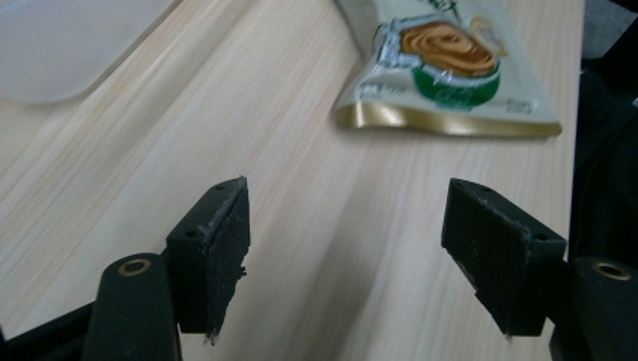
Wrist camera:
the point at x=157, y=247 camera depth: 12.1 cm.
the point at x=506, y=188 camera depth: 16.1 cm.
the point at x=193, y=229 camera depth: 6.6 cm.
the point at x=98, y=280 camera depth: 11.4 cm.
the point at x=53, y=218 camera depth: 11.8 cm.
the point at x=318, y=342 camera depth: 12.0 cm.
